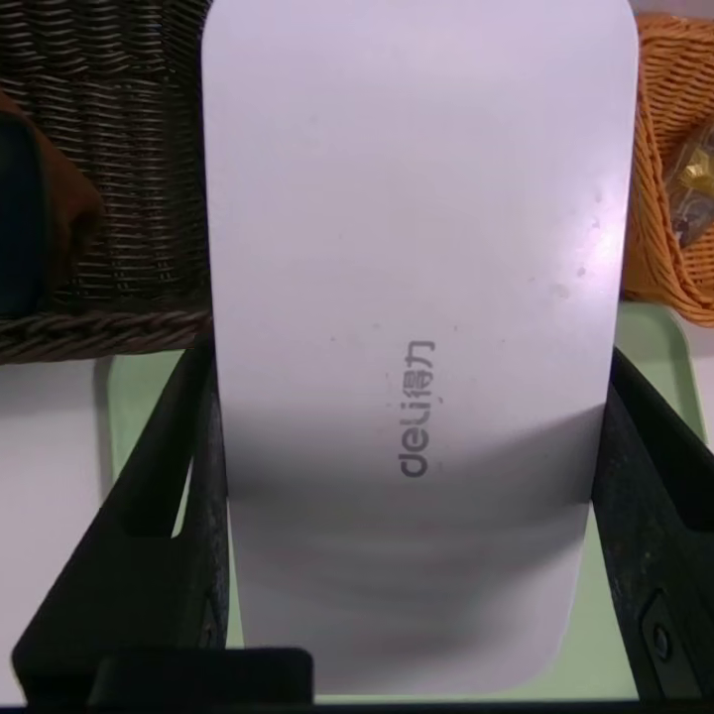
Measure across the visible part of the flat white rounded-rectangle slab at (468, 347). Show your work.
True span ≈ 6.5 cm
Edges: (214, 347), (612, 347)
Span in pixels = 612 - 214 = 398 px
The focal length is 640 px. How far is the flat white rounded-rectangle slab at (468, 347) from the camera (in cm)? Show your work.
Depth = focal length · true span / span in pixels = 640 · 6.5 / 398 = 10.5 cm
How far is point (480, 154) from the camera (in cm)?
9.4
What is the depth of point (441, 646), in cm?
12.4
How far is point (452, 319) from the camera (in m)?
0.10
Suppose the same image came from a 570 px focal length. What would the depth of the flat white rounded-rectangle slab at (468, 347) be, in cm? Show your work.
Depth = focal length · true span / span in pixels = 570 · 6.5 / 398 = 9.3 cm
